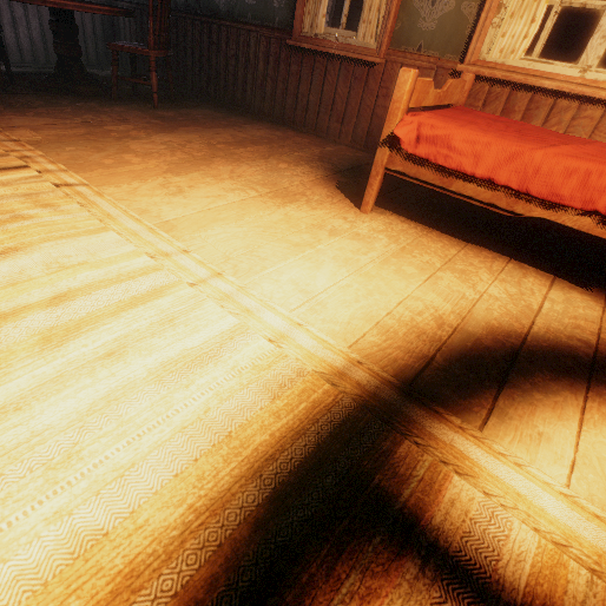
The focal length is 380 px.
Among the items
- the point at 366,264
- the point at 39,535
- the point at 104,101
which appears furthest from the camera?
the point at 104,101

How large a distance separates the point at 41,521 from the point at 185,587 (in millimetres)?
322

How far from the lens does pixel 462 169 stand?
203cm

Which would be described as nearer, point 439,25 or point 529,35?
point 529,35

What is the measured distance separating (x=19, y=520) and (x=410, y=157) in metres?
2.28

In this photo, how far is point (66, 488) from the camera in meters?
0.79

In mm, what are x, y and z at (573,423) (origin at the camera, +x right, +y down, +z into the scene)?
(883, 397, 1309)

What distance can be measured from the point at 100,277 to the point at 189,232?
0.60m

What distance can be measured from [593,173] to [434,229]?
840 millimetres

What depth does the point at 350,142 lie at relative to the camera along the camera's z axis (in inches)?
152

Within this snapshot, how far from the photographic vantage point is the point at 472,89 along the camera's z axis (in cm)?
310

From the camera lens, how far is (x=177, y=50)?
15.7ft

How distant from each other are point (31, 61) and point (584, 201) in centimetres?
630

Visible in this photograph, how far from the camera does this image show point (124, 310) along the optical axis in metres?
1.26

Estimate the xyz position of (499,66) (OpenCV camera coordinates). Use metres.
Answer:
(1.45, -1.76, 2.91)

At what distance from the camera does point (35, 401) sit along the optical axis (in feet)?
3.05

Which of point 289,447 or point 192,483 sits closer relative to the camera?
point 192,483

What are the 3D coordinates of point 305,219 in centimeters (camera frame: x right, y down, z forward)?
(1, -50, 226)

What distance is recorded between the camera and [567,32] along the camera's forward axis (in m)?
4.82

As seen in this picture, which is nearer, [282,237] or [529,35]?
[282,237]

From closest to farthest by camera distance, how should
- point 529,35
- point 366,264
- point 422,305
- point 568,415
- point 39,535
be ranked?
point 39,535 < point 568,415 < point 422,305 < point 366,264 < point 529,35

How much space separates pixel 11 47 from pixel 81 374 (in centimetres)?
578

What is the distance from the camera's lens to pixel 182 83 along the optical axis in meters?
4.95
